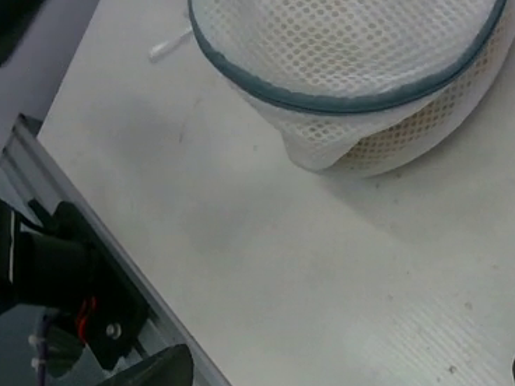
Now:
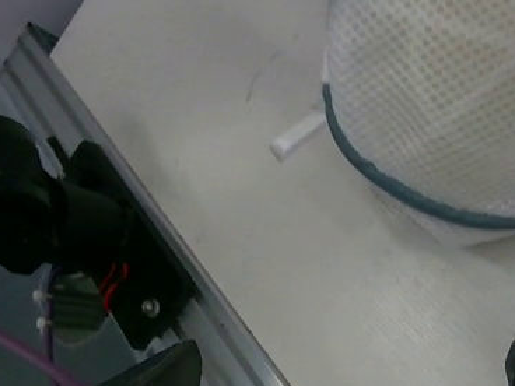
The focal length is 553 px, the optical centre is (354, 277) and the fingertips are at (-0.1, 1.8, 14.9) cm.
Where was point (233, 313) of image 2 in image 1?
[182, 329]
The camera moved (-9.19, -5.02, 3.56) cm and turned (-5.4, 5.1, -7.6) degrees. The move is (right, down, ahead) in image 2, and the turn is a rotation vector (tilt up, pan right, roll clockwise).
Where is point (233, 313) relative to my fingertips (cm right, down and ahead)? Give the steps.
Same point in image 1: (182, 329)
Lens distortion: small
Corrected for the turn = (182, 329) rotated by (5.4, -5.1, 7.6) degrees = (125, 250)
Disparity in x = 125 − 233 = -108 px
Pixels from centre = 125 − 354 = -229 px
Depth = (focal length × move right − pixels from centre × move ahead) ÷ disparity = (553 × (-9.19) − (-229) × 3.56) ÷ (-108) = (-5082.07 − (-815.24)) ÷ (-108) = -4266.83 ÷ (-108) = 39.5 cm
Right of the camera = (x − centre x) × depth ÷ focal length = (233 − 354) × 39.5 ÷ 553 = -8.6 cm
Down from the camera = (y − centre y) × depth ÷ focal length = (313 − 277) × 39.5 ÷ 553 = 2.6 cm
Offset = (right, down, depth) − fingertips = (-8.6, 2.6, 39.5) − (-0.1, 1.8, 14.9) = (-8.5, 0.8, 24.6) cm
Between the fingers? no
